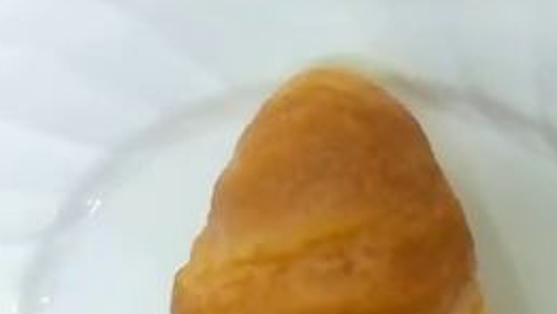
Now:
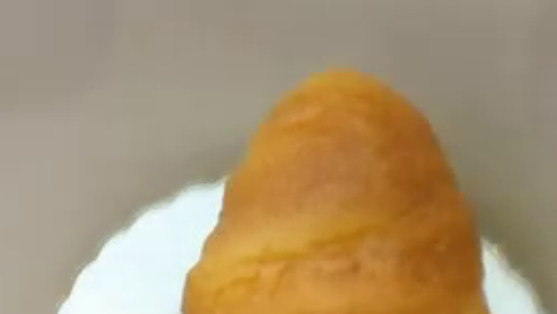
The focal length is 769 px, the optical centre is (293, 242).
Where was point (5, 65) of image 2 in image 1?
out of view
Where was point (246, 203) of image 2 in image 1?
moved
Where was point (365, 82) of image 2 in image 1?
moved
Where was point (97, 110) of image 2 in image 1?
out of view
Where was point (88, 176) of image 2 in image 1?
out of view
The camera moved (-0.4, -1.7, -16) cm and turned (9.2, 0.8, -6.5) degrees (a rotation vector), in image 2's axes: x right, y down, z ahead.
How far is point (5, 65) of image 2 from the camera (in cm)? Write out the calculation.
Same point in image 1: out of view, so can't triangulate
Depth ≈ 29.7 cm
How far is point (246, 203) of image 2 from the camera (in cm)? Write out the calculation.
Same point in image 1: it moved, so can't triangulate
Depth ≈ 10.3 cm
